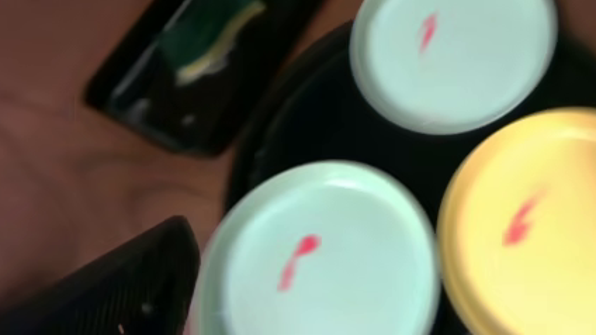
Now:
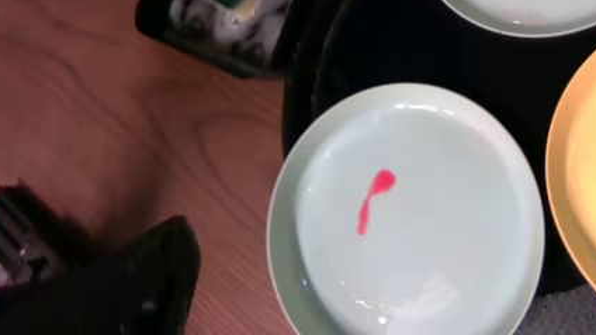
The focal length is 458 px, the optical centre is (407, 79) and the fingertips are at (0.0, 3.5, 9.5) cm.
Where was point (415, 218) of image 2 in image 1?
[332, 277]
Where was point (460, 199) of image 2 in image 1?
[371, 261]
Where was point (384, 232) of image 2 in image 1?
[305, 290]
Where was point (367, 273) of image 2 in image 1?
[285, 326]
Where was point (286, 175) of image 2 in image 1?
[222, 234]
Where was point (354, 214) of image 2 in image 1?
[279, 273]
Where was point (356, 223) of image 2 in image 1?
[280, 280]
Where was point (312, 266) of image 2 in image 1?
[235, 318]
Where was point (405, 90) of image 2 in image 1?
[335, 168]
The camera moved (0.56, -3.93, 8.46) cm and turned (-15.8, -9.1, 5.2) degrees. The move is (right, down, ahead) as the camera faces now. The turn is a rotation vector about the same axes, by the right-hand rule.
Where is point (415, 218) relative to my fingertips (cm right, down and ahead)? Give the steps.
In image 1: (332, 277)
Lens distortion: small
Without the rotation = (332, 277) rotated by (15.8, 9.1, -5.2) degrees = (420, 141)
Shift in y = 141 - 218 = -77 px
Pixels from centre = 141 - 79 = 62 px
Depth = (focal length × move down - pixels from centre × move ahead) / shift = (458 × (-3.93) - 62 × 8.46) / (-77) = (-1799.94 - 524.52) / (-77) = -2324.46 / (-77) = 30.2 cm
Right of the camera = (x - centre x) × depth / focal length = (415 - 407) × 30.2 / 458 = 0.5 cm
Down from the camera = (y - centre y) × depth / focal length = (218 - 79) × 30.2 / 458 = 9.2 cm
From the fingertips = (right, down, depth) - fingertips = (0.5, 9.2, 30.2) - (0.0, 3.5, 9.5) = (0.5, 5.7, 20.7) cm
If I closed now, would that point be between the fingertips? no
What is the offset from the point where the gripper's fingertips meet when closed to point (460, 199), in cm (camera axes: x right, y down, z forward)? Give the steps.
In image 1: (371, 261)
Lens distortion: small
Without the rotation = (371, 261) rotated by (15.8, 9.1, -5.2) degrees = (454, 125)
Shift in y = 125 - 199 = -74 px
Pixels from centre = 125 - 79 = 46 px
Depth = (focal length × move down - pixels from centre × move ahead) / shift = (458 × (-3.93) - 46 × 8.46) / (-74) = (-1799.94 - 389.16) / (-74) = -2189.1 / (-74) = 29.6 cm
Right of the camera = (x - centre x) × depth / focal length = (460 - 407) × 29.6 / 458 = 3.4 cm
Down from the camera = (y - centre y) × depth / focal length = (199 - 79) × 29.6 / 458 = 7.8 cm
From the fingertips = (right, down, depth) - fingertips = (3.4, 7.8, 29.6) - (0.0, 3.5, 9.5) = (3.4, 4.3, 20.1) cm
If I closed now, would that point be between the fingertips? no
